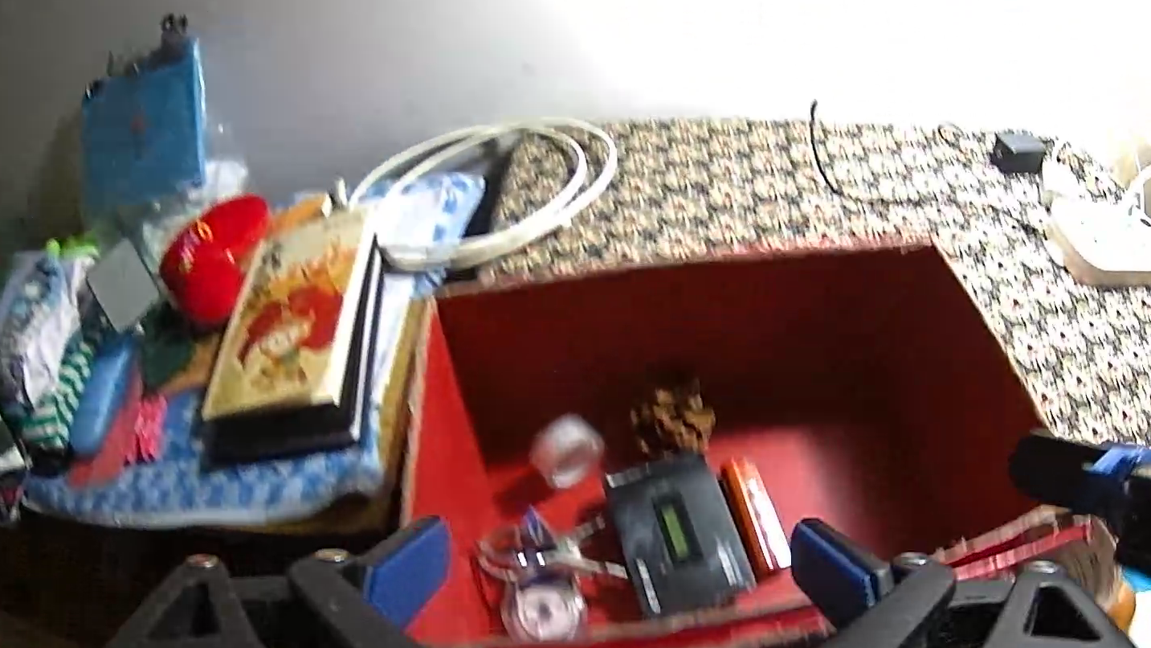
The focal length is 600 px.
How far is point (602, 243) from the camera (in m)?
0.501
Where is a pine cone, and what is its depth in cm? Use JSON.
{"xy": [672, 410], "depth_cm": 34.6}
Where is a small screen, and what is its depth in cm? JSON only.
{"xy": [675, 533], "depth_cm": 31.4}
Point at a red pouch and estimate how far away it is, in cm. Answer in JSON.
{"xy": [213, 252], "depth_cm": 48.0}
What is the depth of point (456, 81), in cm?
58.7
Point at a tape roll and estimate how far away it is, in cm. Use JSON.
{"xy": [568, 450], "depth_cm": 33.5}
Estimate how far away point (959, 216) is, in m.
0.506
